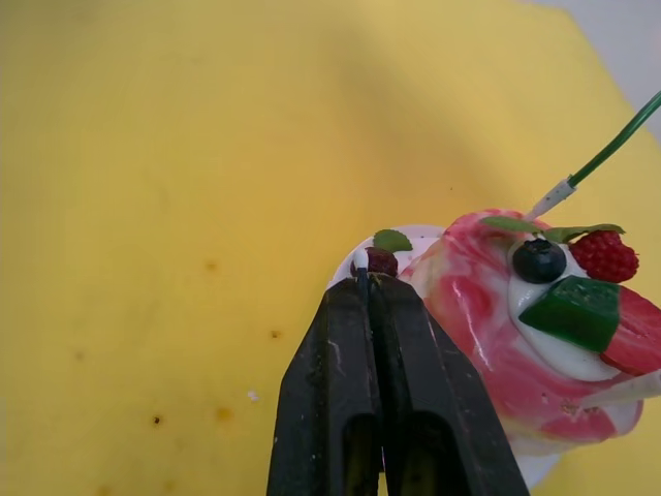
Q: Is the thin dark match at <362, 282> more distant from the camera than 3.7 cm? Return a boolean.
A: true
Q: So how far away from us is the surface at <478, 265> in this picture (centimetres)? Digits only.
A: 13.1
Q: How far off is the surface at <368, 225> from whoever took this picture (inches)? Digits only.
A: 8.3
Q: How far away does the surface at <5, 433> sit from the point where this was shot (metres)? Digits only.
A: 0.124
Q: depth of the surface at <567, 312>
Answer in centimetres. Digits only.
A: 11.1
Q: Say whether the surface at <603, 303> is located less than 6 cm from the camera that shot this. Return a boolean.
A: false
